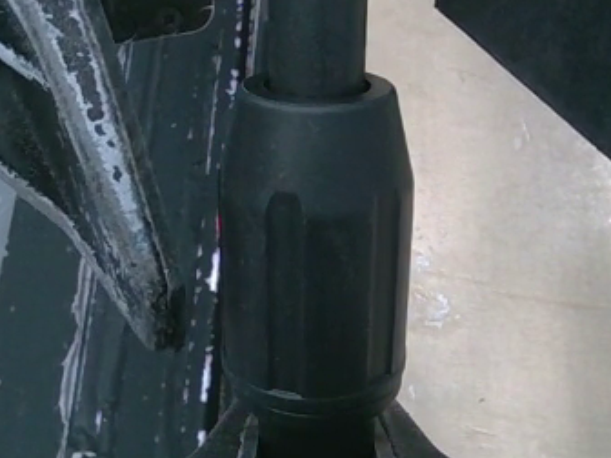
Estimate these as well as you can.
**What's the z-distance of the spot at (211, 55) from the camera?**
The spot at (211, 55) sits about 38.2 centimetres away.

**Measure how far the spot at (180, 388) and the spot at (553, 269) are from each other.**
Looks like 15.3 centimetres.

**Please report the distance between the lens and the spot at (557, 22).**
14.4 centimetres.

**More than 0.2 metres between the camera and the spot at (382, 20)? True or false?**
true

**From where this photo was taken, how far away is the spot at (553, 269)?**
It's 28.7 centimetres away.

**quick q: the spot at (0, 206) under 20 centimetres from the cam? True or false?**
false

